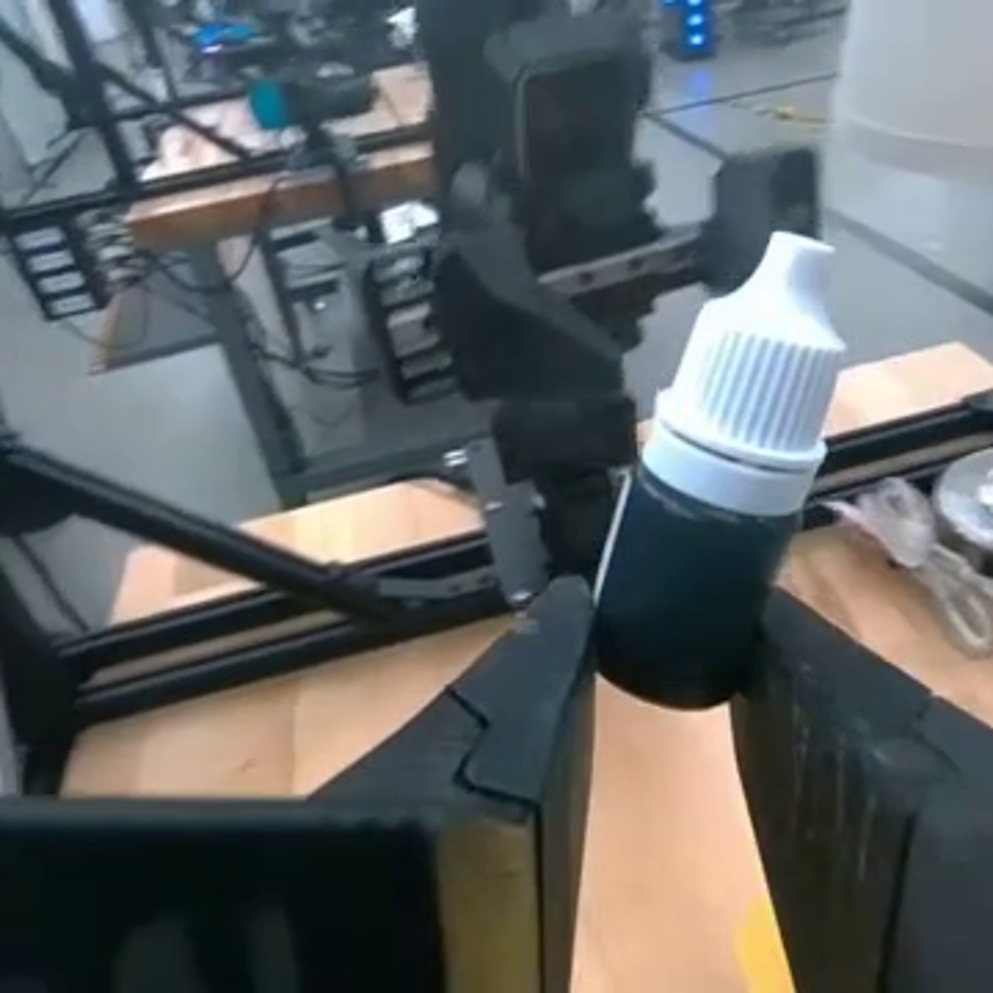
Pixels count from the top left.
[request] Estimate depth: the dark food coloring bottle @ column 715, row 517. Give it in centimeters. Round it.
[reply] About 9 centimeters from the camera.
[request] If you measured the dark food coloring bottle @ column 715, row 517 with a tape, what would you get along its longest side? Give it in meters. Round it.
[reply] Roughly 0.05 meters.
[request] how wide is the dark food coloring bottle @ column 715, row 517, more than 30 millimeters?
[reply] Nope
